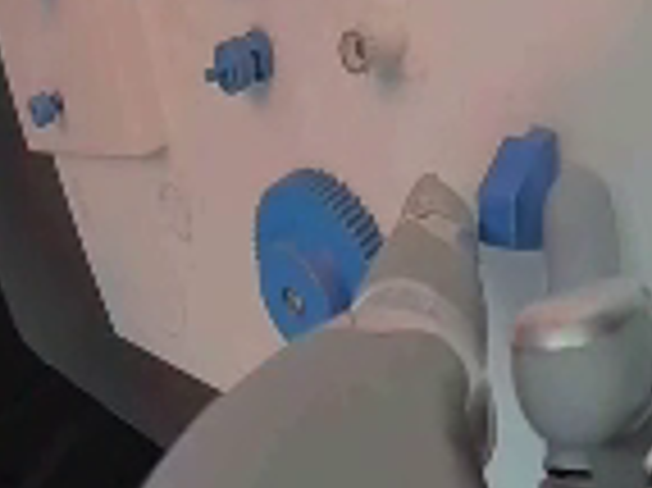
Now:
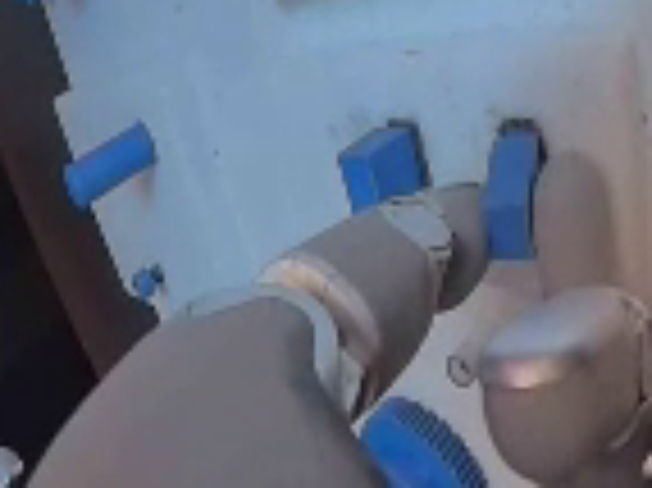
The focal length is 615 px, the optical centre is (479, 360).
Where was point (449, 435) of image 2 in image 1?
[345, 192]
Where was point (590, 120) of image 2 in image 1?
out of view
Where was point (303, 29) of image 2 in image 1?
out of view
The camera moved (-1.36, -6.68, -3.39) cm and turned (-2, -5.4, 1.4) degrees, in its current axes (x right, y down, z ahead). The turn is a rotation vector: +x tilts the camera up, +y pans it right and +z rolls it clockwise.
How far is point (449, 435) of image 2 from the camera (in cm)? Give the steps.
Same point in image 1: (345, 192)
Lens distortion: too large to triangulate
Estimated depth ≈ 21.5 cm
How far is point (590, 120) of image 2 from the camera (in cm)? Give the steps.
Same point in image 1: out of view, so can't triangulate
Estimated depth ≈ 12.1 cm
